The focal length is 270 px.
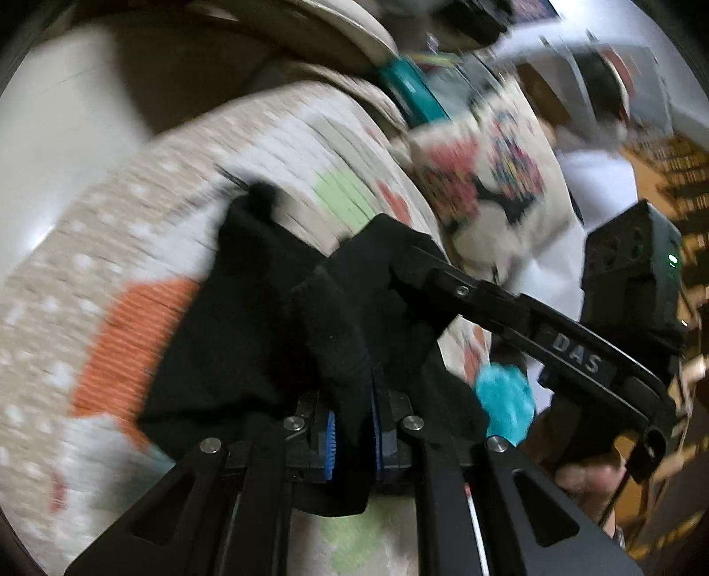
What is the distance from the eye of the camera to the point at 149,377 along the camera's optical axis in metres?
0.098

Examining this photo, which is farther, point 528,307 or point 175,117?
point 175,117

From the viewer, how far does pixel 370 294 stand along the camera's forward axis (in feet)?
0.440

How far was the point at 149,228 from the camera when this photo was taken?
12.1 cm

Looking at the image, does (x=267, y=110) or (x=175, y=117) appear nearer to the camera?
(x=267, y=110)

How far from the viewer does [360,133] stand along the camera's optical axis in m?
0.330

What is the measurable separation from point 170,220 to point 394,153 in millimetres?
382

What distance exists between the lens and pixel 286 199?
0.645ft

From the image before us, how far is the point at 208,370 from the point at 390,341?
0.302 ft

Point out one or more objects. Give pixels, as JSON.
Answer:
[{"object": "quilt", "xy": [111, 248]}]

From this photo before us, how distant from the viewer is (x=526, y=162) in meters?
0.403

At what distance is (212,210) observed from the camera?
15.1 centimetres

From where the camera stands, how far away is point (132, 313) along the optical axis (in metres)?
0.101

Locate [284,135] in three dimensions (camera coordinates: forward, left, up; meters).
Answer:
(0.220, 0.065, 0.155)

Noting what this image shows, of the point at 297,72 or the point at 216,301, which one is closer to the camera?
the point at 216,301

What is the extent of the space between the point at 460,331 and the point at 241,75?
95.6 centimetres

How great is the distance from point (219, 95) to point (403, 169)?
0.618 metres

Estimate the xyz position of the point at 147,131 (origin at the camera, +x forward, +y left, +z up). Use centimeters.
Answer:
(38.6, 45.6, 36.9)
